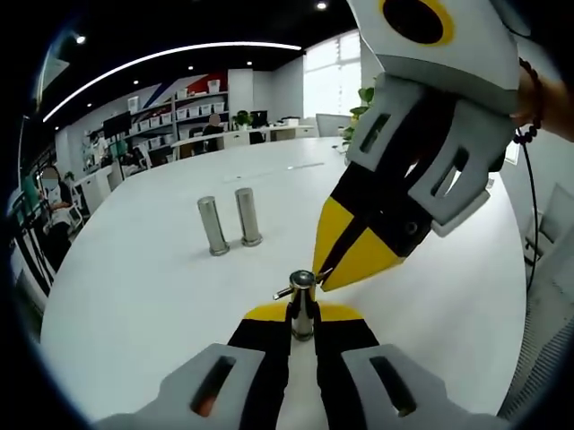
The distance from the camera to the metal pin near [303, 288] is 9.1 centimeters.
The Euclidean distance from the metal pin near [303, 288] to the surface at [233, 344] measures 4.4 centimeters.
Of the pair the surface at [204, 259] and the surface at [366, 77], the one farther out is the surface at [366, 77].
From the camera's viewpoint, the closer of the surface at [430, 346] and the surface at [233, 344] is the surface at [233, 344].
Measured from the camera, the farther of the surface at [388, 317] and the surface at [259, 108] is the surface at [259, 108].
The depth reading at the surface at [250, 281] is 16.8 centimeters.
